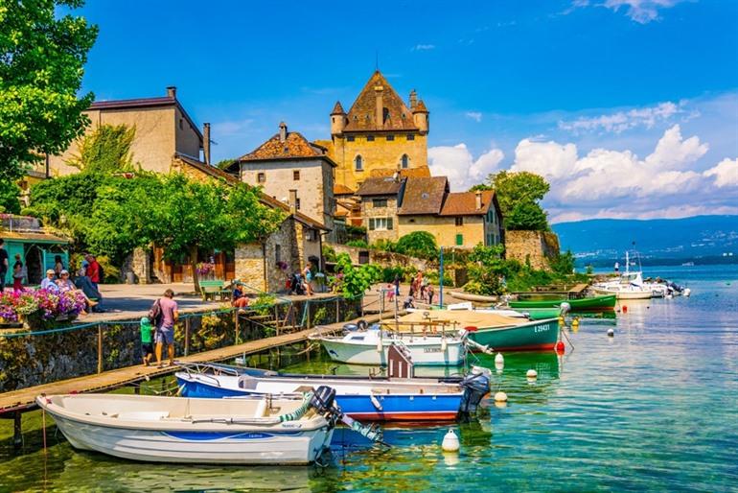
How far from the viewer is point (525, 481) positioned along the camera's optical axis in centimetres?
1416

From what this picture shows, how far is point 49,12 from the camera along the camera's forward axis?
2291 cm

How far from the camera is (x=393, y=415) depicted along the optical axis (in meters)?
18.5

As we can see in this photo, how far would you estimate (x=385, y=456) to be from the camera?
1606 centimetres

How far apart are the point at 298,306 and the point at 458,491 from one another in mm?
20970

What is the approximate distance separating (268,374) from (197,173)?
101ft

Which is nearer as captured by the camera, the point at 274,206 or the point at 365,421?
the point at 365,421

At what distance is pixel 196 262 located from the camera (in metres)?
35.8

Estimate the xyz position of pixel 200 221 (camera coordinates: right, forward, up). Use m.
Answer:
(-7.94, 34.78, 1.20)

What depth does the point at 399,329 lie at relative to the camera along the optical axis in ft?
104

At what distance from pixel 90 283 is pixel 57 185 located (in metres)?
23.1

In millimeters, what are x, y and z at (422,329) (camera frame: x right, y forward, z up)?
(2274, 31484, -3543)

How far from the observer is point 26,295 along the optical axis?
18.4 metres

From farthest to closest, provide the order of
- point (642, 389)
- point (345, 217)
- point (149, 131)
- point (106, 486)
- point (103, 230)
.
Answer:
1. point (345, 217)
2. point (149, 131)
3. point (103, 230)
4. point (642, 389)
5. point (106, 486)

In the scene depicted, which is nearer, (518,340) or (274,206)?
(518,340)

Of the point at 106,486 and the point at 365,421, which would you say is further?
the point at 365,421

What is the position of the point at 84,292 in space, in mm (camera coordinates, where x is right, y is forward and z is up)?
(-10012, 25953, -1604)

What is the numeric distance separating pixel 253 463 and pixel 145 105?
4008 cm

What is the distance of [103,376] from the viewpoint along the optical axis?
19453 mm

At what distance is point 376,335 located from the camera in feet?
94.1

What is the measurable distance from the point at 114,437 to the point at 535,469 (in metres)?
8.54

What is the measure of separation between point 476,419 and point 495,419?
53 cm

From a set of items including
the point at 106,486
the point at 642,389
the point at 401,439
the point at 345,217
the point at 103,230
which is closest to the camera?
the point at 106,486
